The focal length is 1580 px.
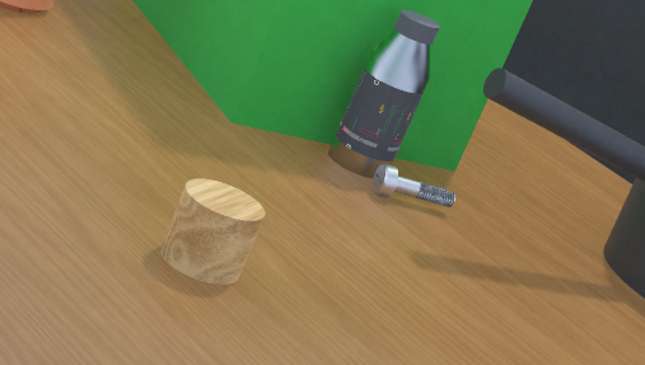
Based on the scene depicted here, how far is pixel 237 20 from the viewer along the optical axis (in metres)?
1.143

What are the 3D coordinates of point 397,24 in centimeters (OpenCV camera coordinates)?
(5.3, -11.1, 110.8)

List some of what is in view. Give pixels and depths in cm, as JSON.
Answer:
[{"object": "bottle", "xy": [386, 97], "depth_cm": 110.8}, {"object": "cylinder", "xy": [211, 232], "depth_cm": 85.3}, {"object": "bolt", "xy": [393, 183], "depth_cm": 109.2}]

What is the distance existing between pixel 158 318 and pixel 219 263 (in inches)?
2.72

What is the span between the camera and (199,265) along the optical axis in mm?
860

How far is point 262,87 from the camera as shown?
1120 millimetres

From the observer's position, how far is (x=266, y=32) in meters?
1.102

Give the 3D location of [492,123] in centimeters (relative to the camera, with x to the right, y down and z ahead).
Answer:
(15.2, -5.2, 139.9)

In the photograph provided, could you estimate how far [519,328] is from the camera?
3.214 feet

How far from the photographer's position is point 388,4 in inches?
44.47

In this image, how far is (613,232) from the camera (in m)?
1.177

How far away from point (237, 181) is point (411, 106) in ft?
0.527

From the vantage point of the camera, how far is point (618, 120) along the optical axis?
1.635 m
